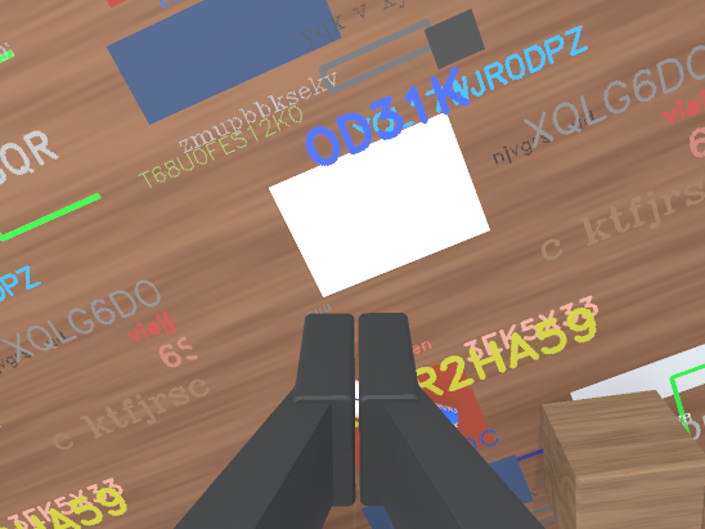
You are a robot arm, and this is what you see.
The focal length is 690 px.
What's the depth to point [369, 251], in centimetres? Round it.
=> 19 cm
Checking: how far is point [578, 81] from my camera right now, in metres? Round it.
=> 0.17 m
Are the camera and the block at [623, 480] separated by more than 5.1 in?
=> yes
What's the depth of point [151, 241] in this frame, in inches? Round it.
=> 7 in
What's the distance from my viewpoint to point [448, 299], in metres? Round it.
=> 0.20 m
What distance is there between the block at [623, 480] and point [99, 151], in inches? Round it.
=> 6 in
